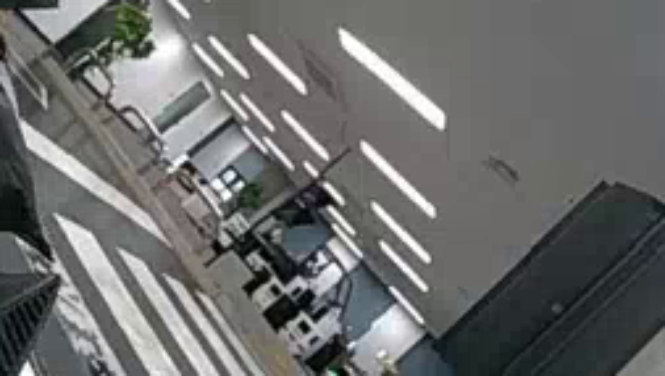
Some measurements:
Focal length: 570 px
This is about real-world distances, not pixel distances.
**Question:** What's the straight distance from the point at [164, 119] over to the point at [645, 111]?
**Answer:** 654.6 cm

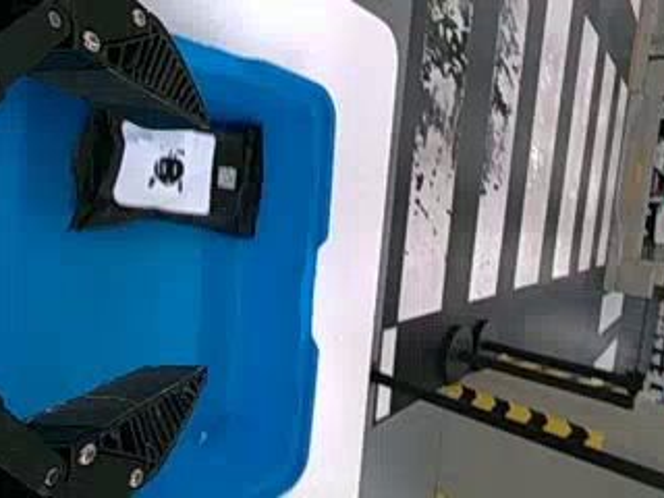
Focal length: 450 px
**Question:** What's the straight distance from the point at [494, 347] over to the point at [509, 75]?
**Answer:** 161.7 cm

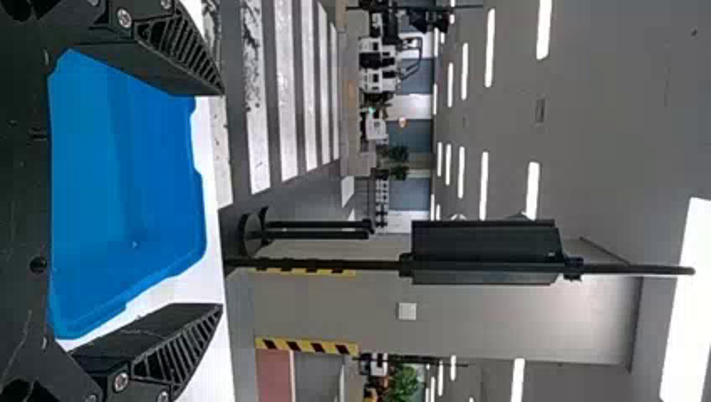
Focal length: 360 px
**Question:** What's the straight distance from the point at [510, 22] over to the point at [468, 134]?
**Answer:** 282.4 cm

